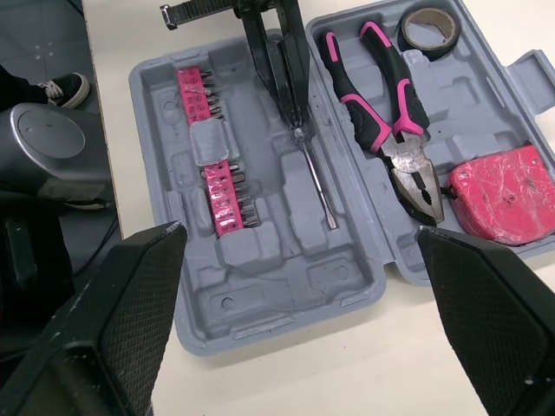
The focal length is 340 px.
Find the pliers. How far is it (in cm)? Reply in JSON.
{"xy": [397, 145], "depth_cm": 21.9}
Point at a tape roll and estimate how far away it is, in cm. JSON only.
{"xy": [432, 16], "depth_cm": 25.2}
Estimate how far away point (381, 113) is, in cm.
23.5
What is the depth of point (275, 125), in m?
0.233
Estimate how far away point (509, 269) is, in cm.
6.8
